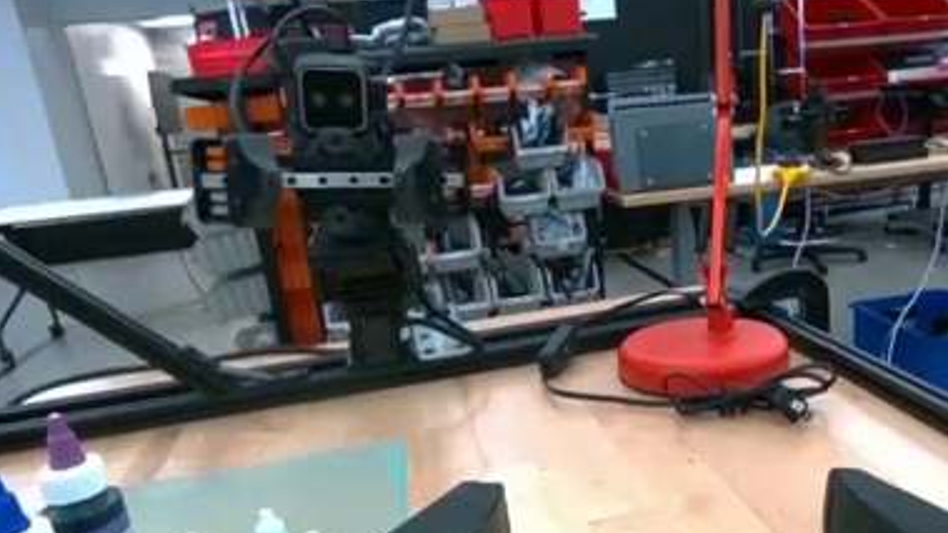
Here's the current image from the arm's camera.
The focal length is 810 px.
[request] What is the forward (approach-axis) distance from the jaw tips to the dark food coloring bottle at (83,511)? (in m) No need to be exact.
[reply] 0.22
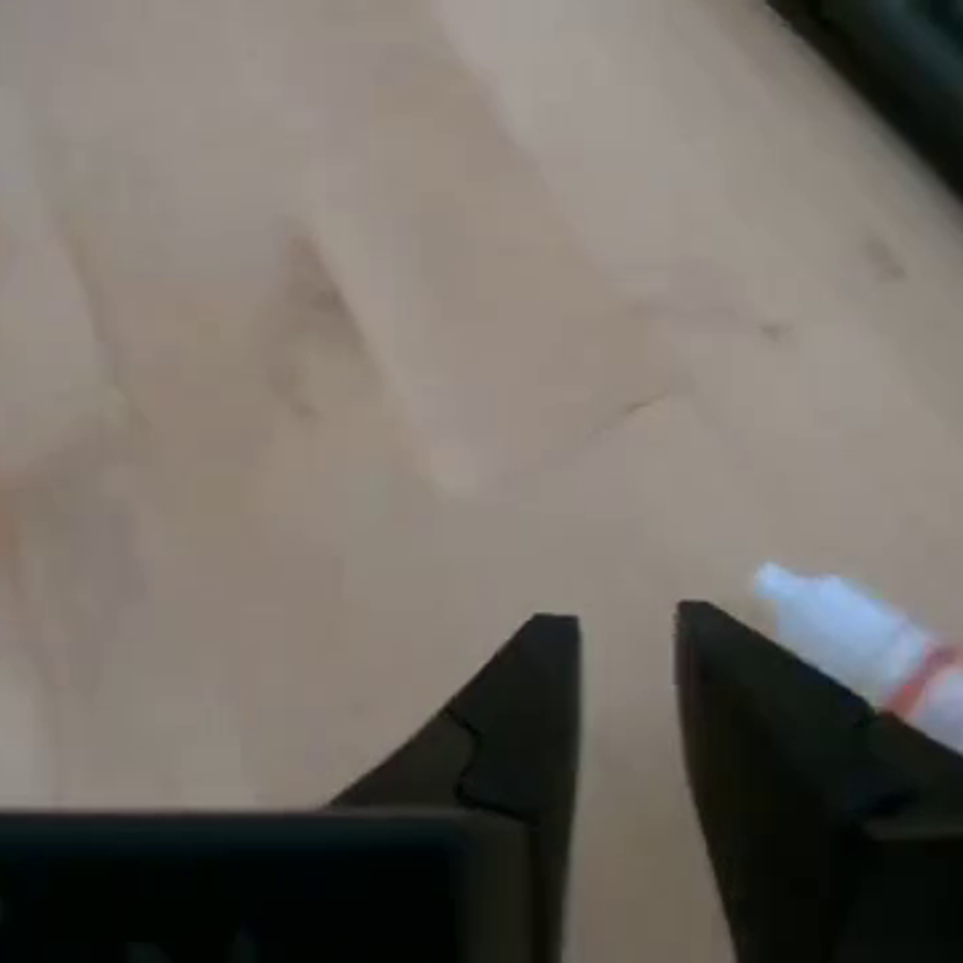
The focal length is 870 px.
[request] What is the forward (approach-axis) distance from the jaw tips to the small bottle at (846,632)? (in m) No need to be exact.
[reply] 0.02
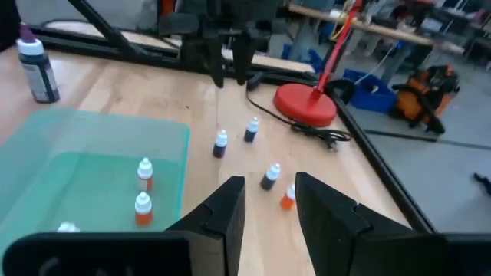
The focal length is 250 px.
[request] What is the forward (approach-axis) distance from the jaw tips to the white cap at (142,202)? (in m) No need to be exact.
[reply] 0.13
